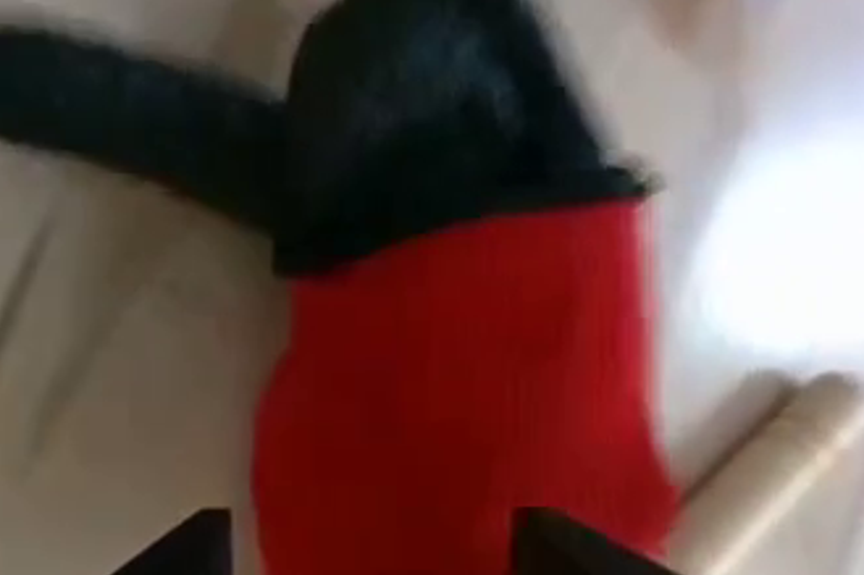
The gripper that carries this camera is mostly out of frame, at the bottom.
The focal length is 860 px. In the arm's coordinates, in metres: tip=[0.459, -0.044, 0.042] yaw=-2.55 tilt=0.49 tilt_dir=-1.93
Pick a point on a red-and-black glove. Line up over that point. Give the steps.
Red-and-black glove: pixel (458, 439)
Spot straight below the gripper: (333, 524)
Offset right in the picture ≈ 0.015 m
Offset up in the picture ≈ 0.013 m
Picture right, in the arm's axes = (cos(yaw), sin(yaw)) = (cos(-2.55), sin(-2.55)) = (-0.830, -0.558)
Picture up, in the arm's axes = (-sin(yaw), cos(yaw)) = (0.558, -0.830)
Move = offset right · picture right + offset up · picture up = 0.015 · (-0.830, -0.558) + 0.013 · (0.558, -0.830) = (-0.005, -0.019) m
Goal = tip + move = (0.459, -0.044) + (-0.005, -0.019) = (0.454, -0.063) m
Length of the move = √((-0.005)² + (-0.019)²) = 0.01965 m
Lined up already (within 0.02 m)? 0.01965 < 0.02, so yes
